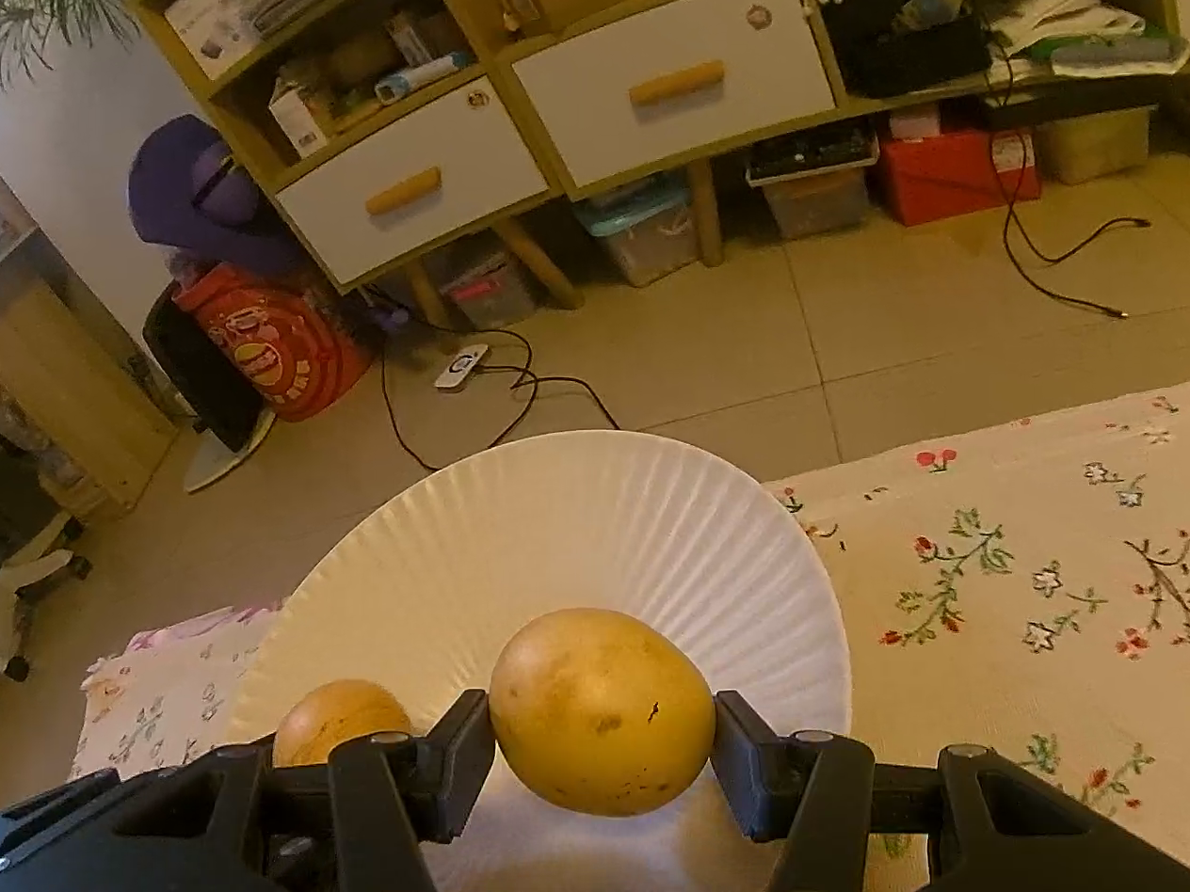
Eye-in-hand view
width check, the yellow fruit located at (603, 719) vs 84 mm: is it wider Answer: No
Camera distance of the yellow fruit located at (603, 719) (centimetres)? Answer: ~11.9 cm
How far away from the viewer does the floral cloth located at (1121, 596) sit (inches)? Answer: ~6.3 in
